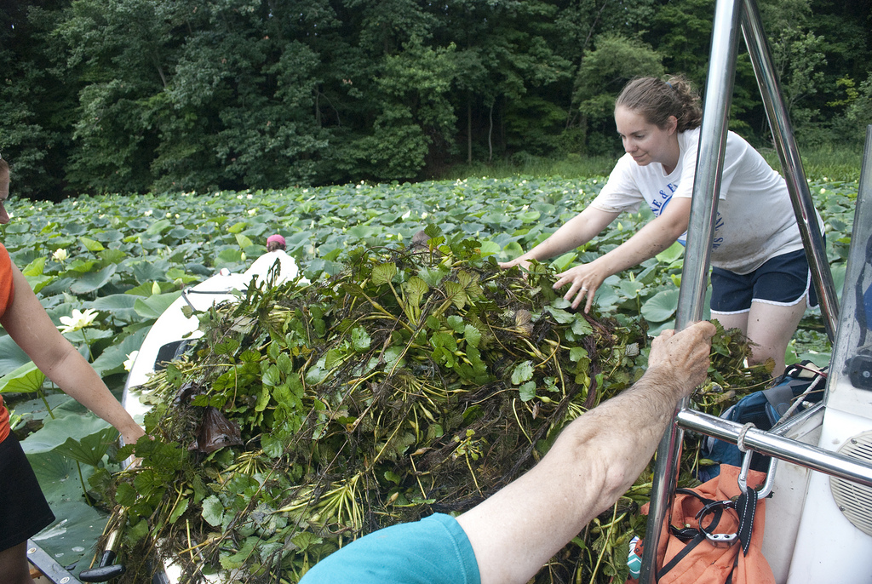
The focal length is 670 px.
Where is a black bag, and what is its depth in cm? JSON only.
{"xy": [765, 414], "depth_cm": 141.1}
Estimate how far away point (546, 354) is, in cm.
152.1
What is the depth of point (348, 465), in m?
1.428
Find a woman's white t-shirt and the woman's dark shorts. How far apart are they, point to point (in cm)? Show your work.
Woman's white t-shirt: pixel (737, 202), depth ≈ 205.4 cm
Woman's dark shorts: pixel (764, 285), depth ≈ 217.9 cm
Offset across the image ≈ 29.0 cm
Depth offset = 217.9 − 205.4 = 12.5 cm
Total distance = √(offset across the image² + depth offset²) = √(29.0² + 12.5²) = 31.6 cm
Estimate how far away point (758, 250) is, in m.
2.173
